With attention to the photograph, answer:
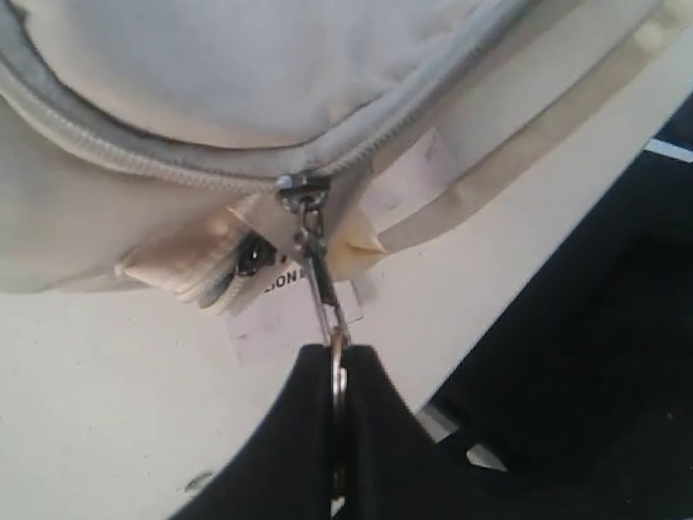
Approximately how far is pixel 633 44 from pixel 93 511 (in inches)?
14.22

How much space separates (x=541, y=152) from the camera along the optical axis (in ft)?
1.088

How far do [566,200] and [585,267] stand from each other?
216 millimetres

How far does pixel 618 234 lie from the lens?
1.745ft

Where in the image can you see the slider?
(301, 190)

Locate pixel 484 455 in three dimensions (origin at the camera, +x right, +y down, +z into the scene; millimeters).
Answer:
(106, 150, 493)

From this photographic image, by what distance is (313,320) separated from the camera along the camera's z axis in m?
0.321

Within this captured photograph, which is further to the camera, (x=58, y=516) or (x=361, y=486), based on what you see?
(x=58, y=516)

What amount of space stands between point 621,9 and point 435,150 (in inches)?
4.66

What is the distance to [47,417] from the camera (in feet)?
1.019

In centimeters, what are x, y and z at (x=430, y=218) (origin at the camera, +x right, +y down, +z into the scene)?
(4.5, -2.2, 32.8)

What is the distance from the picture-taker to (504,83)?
325mm

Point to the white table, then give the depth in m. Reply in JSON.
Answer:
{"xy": [67, 431], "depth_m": 0.312}

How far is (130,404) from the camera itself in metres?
0.314

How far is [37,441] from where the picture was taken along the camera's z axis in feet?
1.020

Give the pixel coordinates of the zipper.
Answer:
(91, 142)

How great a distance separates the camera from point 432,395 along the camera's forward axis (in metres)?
0.337

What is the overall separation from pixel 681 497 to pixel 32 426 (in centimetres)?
34.1

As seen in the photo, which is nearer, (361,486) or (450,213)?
(361,486)

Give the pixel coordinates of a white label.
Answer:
(287, 282)

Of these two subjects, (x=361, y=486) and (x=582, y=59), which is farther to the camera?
(x=582, y=59)
